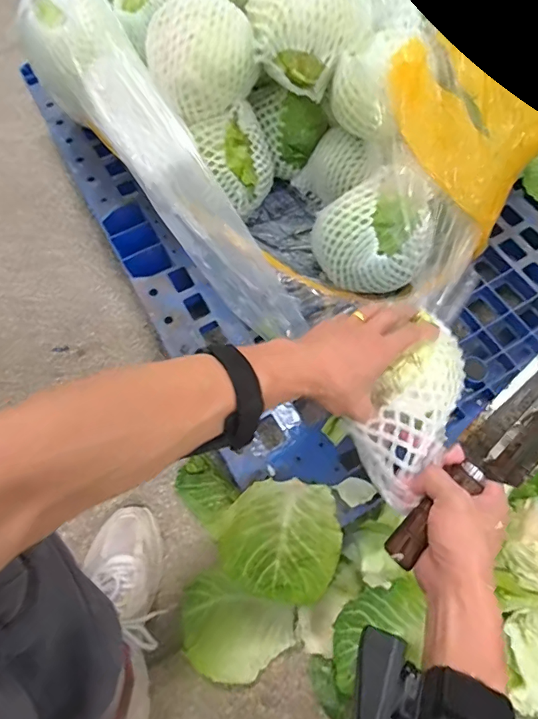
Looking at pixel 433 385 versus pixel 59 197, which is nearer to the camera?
pixel 433 385

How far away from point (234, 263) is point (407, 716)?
0.47 metres

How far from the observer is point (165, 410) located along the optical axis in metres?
0.28

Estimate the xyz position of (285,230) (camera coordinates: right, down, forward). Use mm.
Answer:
(26, -203, 712)

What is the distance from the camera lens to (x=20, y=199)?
2.978 feet

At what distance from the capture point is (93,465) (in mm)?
260

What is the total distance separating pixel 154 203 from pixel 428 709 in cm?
56.8

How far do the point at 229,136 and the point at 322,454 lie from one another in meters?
0.43

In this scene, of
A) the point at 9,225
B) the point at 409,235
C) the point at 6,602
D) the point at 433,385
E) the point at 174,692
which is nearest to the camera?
the point at 6,602

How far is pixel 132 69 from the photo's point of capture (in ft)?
1.85

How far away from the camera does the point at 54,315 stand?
0.82m

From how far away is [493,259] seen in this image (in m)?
0.69

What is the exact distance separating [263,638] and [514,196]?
2.460 feet

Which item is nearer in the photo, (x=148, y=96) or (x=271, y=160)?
(x=148, y=96)

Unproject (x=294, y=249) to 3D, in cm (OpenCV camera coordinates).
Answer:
(3.9, -16.7, 69.0)

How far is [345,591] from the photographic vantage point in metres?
0.63

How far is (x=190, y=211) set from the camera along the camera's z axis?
1.911ft

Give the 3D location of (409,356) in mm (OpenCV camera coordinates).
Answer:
(139, -4, 454)

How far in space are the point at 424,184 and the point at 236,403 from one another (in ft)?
1.25

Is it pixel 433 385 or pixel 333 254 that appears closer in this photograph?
pixel 433 385

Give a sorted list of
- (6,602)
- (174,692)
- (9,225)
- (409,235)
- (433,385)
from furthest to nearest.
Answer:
(9,225) > (174,692) > (409,235) > (433,385) > (6,602)

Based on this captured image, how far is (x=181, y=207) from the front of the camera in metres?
0.58

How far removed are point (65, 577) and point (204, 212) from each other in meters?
0.43
